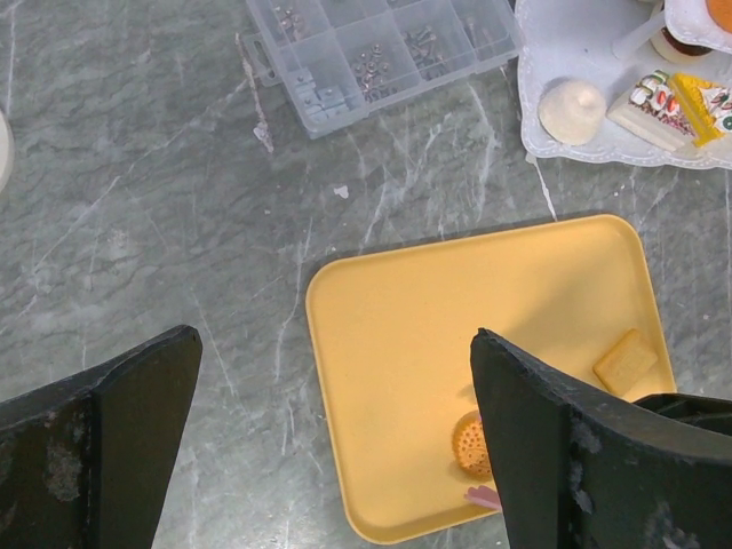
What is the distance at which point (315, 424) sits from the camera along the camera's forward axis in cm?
38.4

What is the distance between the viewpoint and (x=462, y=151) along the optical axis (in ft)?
1.435

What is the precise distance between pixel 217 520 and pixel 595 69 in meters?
0.511

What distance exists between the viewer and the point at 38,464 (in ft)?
0.236

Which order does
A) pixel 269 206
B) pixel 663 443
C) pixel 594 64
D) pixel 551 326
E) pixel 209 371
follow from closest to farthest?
pixel 663 443 → pixel 209 371 → pixel 269 206 → pixel 551 326 → pixel 594 64

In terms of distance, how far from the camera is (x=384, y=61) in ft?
1.272

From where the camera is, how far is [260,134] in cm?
40.1

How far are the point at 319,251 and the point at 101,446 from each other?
0.315 meters

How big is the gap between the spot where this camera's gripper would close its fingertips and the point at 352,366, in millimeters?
250

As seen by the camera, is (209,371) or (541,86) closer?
(209,371)

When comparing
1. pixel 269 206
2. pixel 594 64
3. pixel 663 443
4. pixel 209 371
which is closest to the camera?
pixel 663 443

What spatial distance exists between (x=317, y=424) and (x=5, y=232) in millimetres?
273

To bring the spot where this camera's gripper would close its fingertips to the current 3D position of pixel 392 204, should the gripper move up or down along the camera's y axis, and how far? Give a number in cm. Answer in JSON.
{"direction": "up", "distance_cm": 7.8}

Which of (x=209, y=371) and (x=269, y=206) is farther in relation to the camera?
(x=269, y=206)

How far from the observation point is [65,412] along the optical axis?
8.0cm

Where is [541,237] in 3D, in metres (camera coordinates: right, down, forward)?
(0.155, -0.033, 0.441)

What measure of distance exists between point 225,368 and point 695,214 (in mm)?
459

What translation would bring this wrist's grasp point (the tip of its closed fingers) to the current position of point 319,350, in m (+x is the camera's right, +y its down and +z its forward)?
(-0.027, 0.041, 0.239)

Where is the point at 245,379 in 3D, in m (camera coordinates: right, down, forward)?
(-0.093, 0.080, 0.377)

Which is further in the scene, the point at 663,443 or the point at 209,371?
the point at 209,371

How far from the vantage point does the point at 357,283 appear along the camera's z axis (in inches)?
15.78

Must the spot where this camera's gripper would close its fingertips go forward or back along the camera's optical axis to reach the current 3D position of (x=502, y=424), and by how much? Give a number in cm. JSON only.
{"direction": "back", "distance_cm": 3.1}

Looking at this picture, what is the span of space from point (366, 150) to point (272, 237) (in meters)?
0.109

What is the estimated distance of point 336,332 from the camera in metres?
0.393

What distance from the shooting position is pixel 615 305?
44.9 centimetres

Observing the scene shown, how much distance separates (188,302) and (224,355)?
0.049 m

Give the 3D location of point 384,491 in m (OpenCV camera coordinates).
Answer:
(0.014, 0.171, 0.387)
